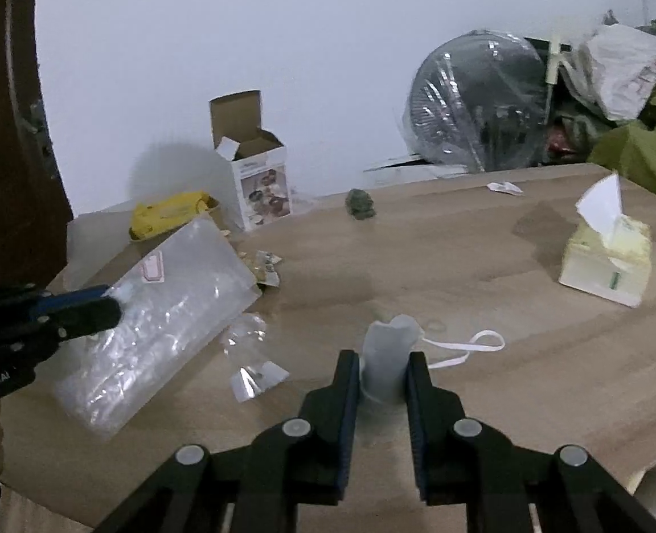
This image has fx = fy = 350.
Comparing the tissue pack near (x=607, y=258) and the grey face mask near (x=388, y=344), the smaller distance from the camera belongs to the grey face mask.
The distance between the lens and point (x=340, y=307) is 0.370 m.
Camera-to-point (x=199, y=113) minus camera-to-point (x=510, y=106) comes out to 0.108 m.
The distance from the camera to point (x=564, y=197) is 0.491 m.
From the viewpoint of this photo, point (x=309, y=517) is 0.184 m away.
